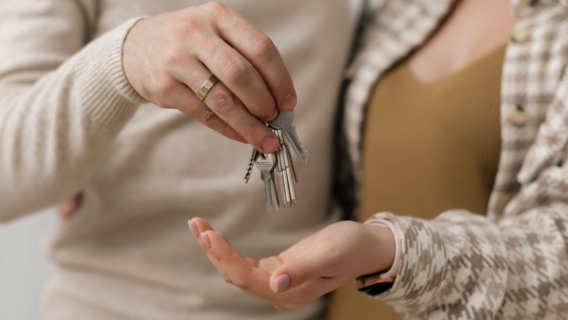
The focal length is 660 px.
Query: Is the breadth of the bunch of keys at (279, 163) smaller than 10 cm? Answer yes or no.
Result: Yes.
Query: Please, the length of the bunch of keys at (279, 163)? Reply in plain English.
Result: I'd say 8.0 cm.
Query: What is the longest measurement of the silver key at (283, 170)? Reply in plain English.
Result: It comes to about 6.1 cm.
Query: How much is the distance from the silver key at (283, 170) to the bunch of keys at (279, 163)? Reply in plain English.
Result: Somewhere around 0.6 cm.
